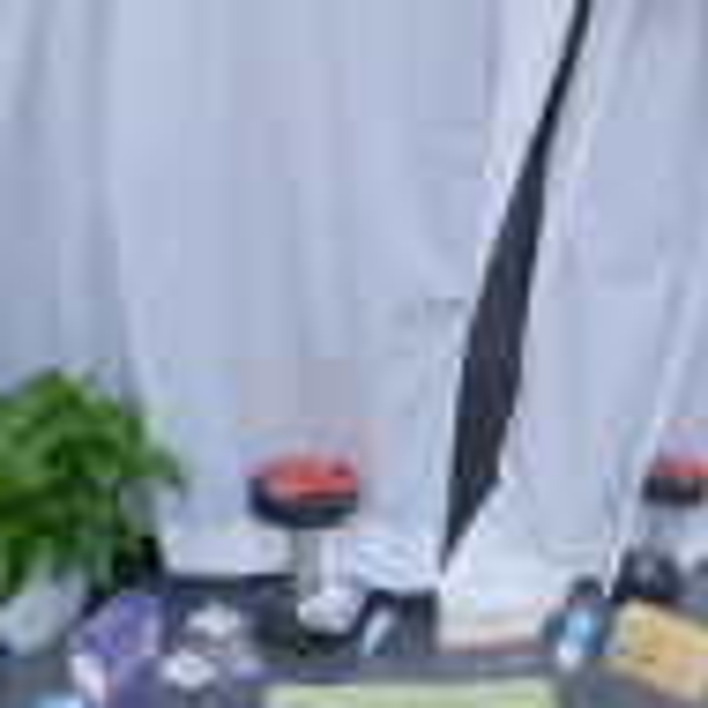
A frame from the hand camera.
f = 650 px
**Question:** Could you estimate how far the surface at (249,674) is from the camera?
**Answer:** 0.856 metres

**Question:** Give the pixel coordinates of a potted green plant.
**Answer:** (18,488)

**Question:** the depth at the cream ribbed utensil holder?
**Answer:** I can't tell, because I don't see any cream ribbed utensil holder.

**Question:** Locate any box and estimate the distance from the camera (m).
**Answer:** (667,644), 0.805 metres

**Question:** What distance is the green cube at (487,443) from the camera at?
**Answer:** I can't find the green cube in this picture.

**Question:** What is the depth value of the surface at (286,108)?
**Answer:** 0.753 metres

